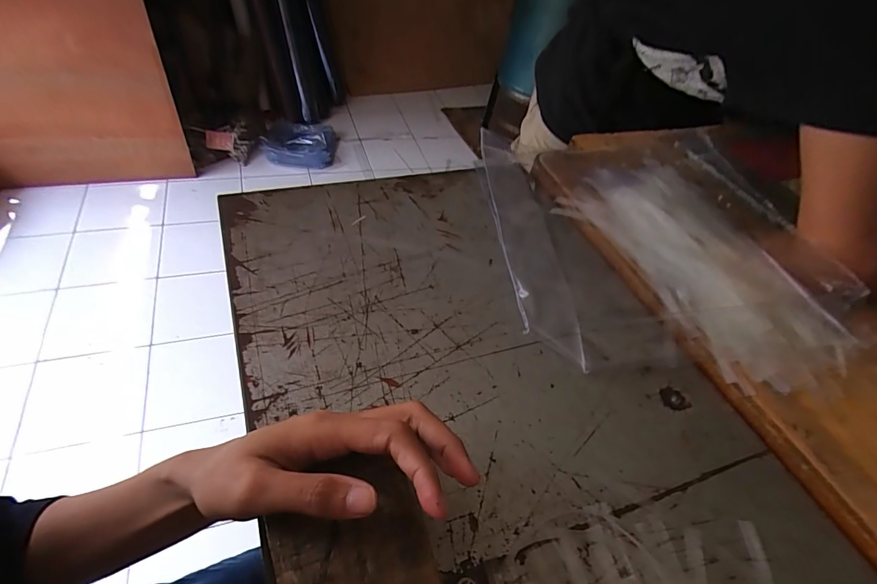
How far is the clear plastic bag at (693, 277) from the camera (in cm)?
41.8
